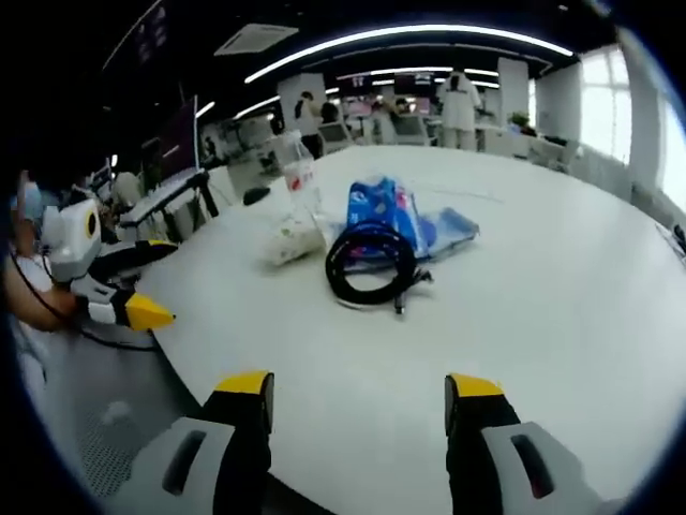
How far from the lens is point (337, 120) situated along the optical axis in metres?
2.313

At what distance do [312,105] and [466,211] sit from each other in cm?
311.6

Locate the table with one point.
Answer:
[558, 322]

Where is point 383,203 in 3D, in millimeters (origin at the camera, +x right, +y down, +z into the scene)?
(43, -96, 325)

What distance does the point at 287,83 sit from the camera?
381.6cm

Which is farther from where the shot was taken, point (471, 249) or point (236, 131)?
point (236, 131)

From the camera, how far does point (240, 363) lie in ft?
0.682

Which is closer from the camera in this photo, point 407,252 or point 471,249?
point 407,252

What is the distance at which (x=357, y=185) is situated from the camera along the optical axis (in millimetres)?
341

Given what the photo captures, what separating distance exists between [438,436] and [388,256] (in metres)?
0.211

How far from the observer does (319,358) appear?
8.13 inches

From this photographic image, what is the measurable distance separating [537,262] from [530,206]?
231 mm

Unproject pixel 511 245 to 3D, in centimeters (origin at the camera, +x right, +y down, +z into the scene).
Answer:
(25.1, -3.6, 29.7)

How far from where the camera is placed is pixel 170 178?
547 millimetres

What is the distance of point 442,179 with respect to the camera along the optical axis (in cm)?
54.7

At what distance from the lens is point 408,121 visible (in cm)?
215.8

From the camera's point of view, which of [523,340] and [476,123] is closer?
[523,340]

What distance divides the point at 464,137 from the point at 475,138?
0.329 metres
